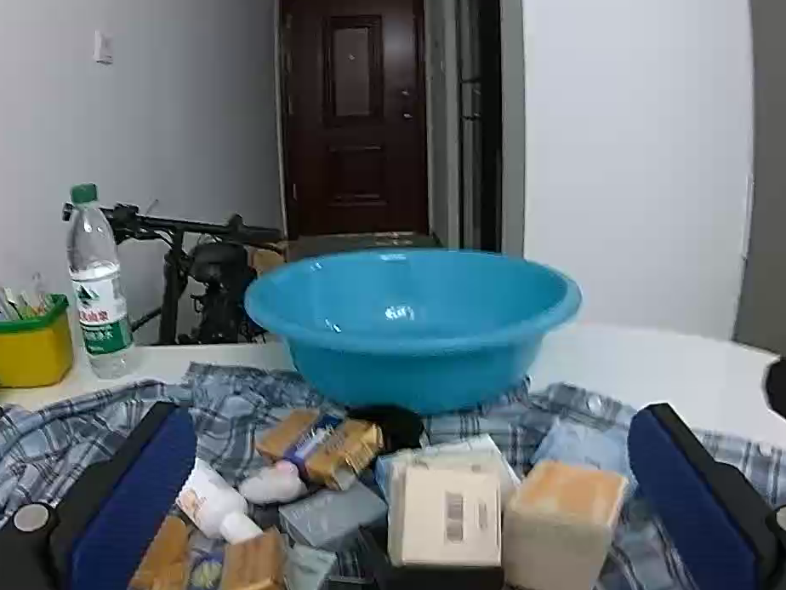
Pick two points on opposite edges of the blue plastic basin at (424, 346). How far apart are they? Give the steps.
True span ~ 23.5 cm
Edges: (268, 331), (548, 331)
Span in the image = 548 - 268 = 280 px
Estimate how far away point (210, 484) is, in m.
0.311
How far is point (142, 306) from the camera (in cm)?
154.9
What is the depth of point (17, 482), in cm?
29.1
